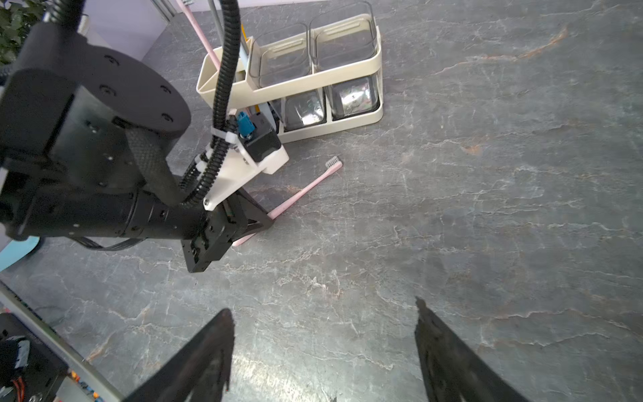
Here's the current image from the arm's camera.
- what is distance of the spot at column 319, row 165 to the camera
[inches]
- 13.0 in.
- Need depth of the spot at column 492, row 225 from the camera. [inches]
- 9.7 in.
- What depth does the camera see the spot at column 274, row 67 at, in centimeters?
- 29.1 cm.
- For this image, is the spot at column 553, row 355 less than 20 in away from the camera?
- Yes.
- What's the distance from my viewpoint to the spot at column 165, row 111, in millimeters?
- 132 mm.
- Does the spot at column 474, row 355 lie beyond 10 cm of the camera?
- No.
